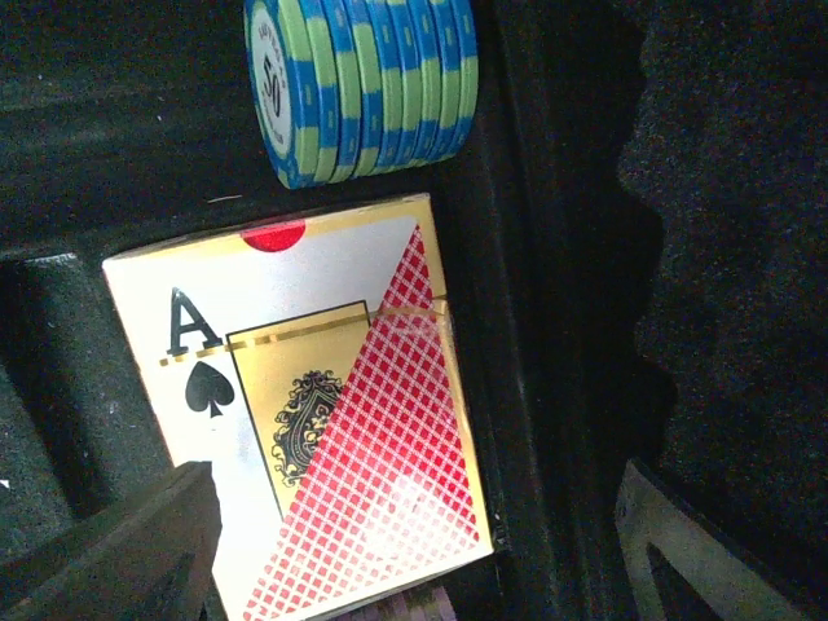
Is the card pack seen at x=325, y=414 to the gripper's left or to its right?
left
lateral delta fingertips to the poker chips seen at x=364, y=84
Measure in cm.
left: 1.0 centimetres
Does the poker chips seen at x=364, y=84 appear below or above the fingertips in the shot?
above
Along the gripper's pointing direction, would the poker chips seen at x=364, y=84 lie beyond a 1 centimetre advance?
yes
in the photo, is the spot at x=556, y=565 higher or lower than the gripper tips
lower
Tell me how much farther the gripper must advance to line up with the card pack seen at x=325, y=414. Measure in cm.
1.8 centimetres
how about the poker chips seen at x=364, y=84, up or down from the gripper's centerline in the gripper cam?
up
